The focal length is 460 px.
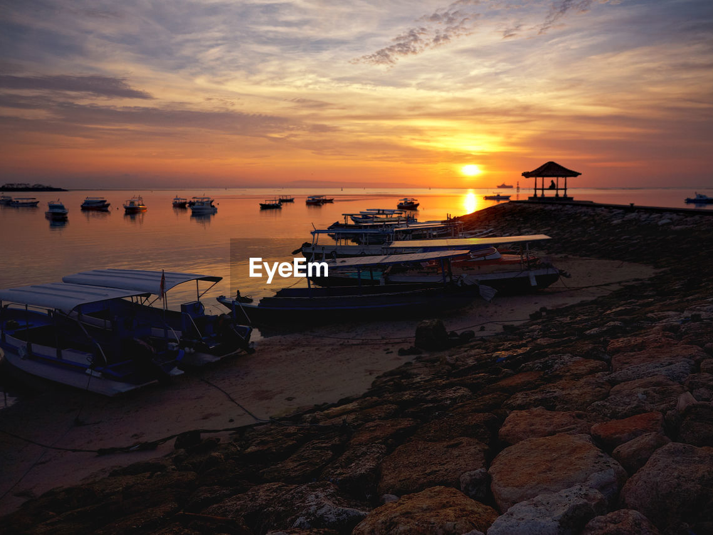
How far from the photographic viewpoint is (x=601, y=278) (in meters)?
22.3

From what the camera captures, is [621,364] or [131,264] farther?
[131,264]

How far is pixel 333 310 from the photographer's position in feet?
62.2

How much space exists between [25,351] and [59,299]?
2538 millimetres

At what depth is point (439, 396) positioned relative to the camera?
8.98m

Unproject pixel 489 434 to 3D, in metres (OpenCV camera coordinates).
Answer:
(1.98, 2.48, 6.80)

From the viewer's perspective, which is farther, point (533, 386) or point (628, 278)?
point (628, 278)

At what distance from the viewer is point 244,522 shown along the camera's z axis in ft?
19.4

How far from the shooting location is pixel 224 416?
427 inches

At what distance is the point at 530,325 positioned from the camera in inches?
607

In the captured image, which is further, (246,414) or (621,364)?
(246,414)

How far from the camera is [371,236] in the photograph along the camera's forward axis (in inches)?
1395

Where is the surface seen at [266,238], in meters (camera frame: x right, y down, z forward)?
(-11.42, -3.64, 57.48)

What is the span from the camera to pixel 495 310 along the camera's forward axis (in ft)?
63.5

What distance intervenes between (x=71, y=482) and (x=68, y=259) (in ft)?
121

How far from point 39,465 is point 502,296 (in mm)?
18274

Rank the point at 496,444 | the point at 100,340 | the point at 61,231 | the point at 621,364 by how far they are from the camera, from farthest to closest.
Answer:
1. the point at 61,231
2. the point at 100,340
3. the point at 621,364
4. the point at 496,444

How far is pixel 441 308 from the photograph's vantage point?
62.9 ft

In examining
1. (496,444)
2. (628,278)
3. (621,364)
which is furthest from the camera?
(628,278)

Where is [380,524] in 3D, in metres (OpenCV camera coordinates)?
(0.26, 2.79, 4.95)

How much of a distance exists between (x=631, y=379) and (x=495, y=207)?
55.4 m

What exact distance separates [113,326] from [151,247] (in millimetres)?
38233

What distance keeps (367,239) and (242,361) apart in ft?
66.4
